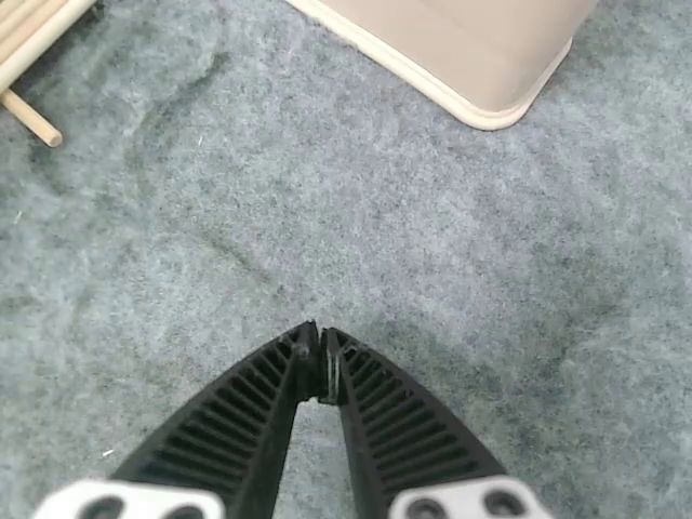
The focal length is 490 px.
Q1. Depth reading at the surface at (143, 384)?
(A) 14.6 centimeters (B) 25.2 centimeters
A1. (A) 14.6 centimeters

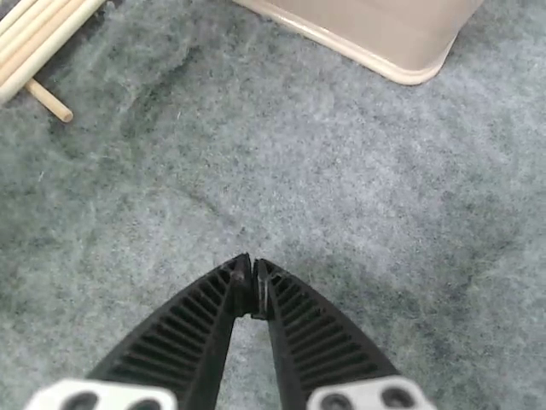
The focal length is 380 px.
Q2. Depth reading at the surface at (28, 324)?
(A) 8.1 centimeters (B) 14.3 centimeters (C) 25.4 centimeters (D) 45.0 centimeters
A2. (B) 14.3 centimeters

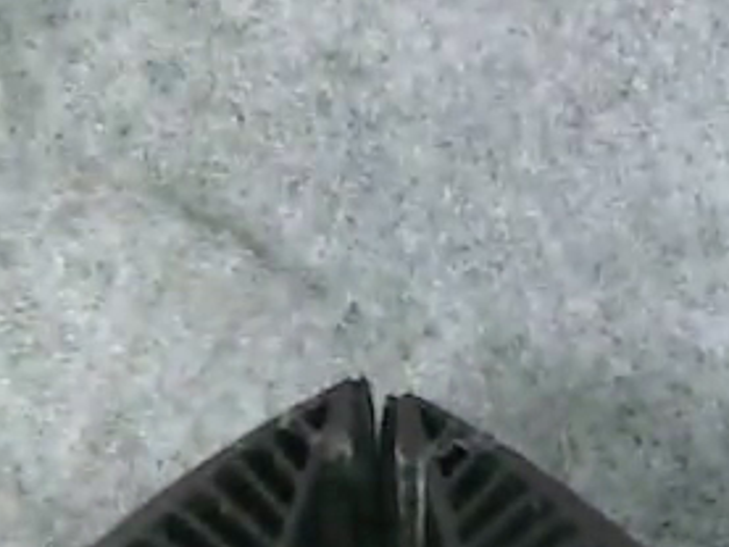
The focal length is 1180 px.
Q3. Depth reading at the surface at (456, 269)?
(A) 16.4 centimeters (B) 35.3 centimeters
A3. (A) 16.4 centimeters

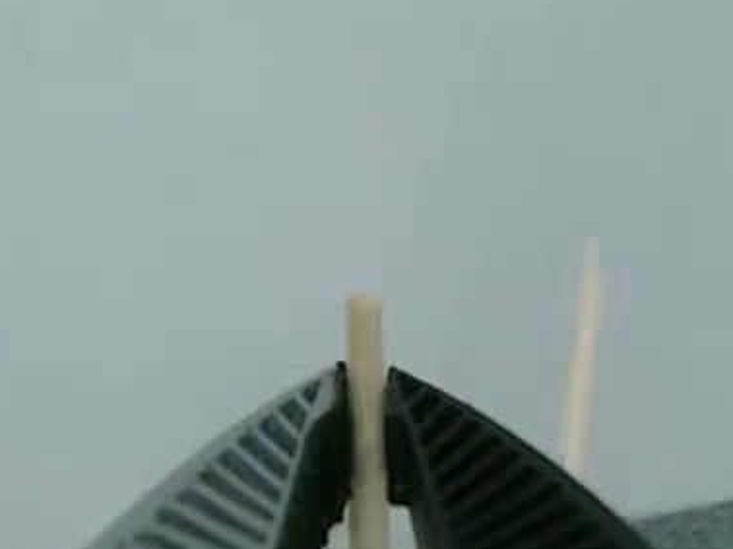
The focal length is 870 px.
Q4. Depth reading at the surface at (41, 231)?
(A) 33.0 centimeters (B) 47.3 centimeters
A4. (A) 33.0 centimeters

